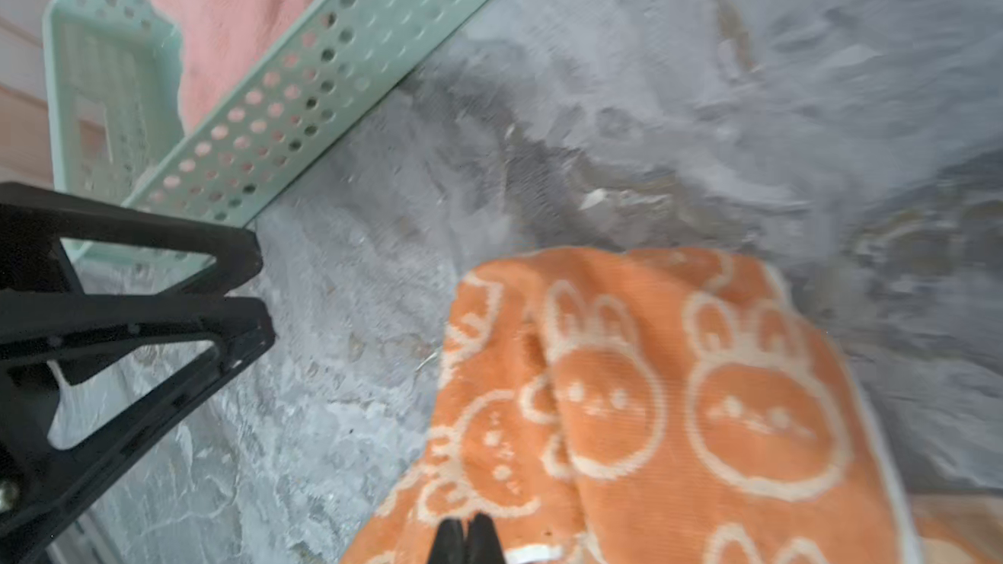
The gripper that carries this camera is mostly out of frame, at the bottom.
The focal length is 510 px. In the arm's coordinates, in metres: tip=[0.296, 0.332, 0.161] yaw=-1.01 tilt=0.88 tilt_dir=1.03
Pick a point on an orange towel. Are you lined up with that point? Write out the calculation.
Orange towel: pixel (658, 431)
Where the gripper would land, going straight down: (598, 482)
Offset right in the picture ≈ 0.021 m
Offset up in the picture ≈ 0.016 m
Picture right, in the arm's axes = (cos(yaw), sin(yaw)) = (cos(-1.01), sin(-1.01)) = (0.532, -0.847)
Picture up, in the arm's axes = (-sin(yaw), cos(yaw)) = (0.847, 0.532)
Move = offset right × picture right + offset up × picture up = 0.021 × (0.532, -0.847) + 0.016 × (0.847, 0.532) = (0.025, -0.009) m
New position = tip + move = (0.296, 0.332) + (0.025, -0.009) = (0.321, 0.323) m
Distance to move = √(0.025² + (-0.009)²) = 0.027 m
Lined up (within 0.02 m)? 0.027 ≥ 0.02, so no
